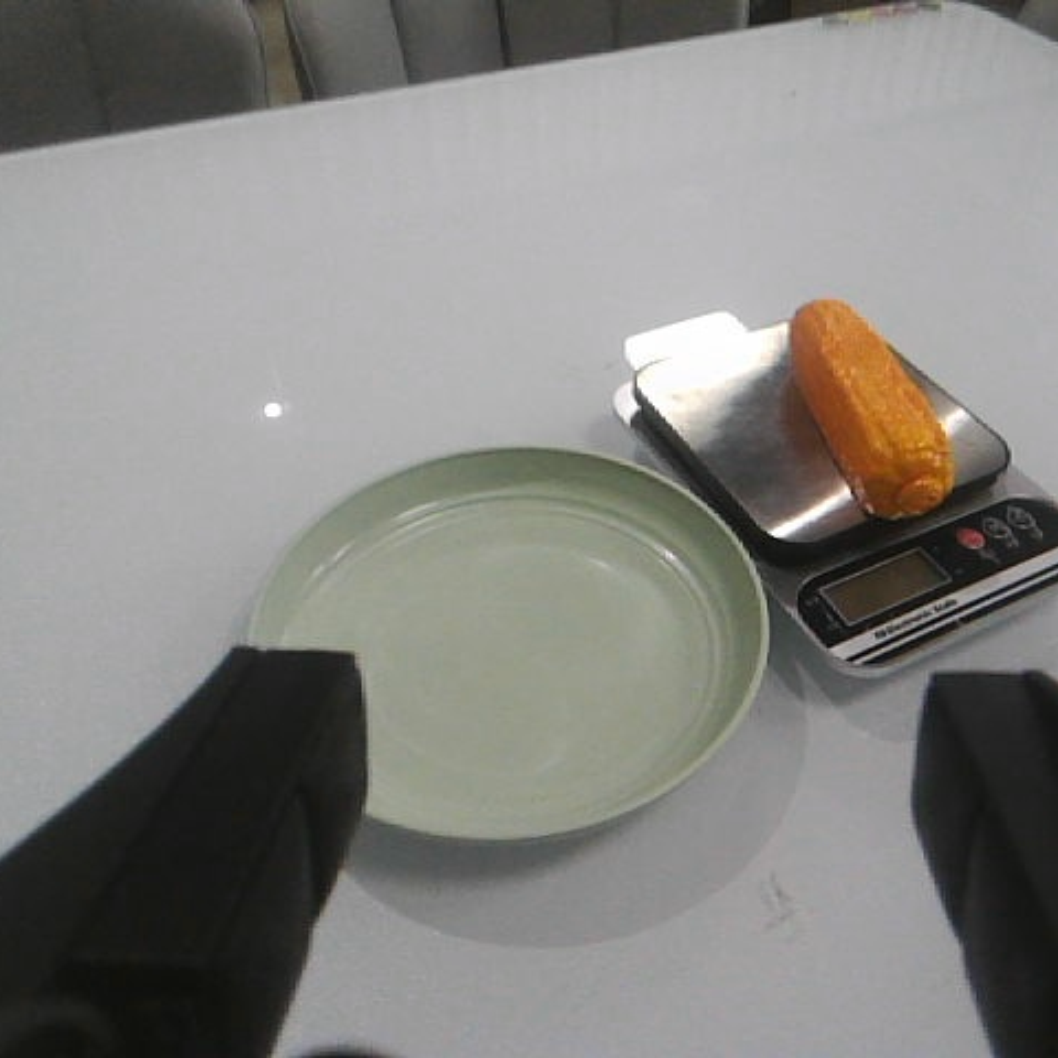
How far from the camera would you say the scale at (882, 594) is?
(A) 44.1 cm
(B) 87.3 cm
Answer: A
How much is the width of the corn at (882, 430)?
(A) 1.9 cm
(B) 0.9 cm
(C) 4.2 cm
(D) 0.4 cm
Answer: C
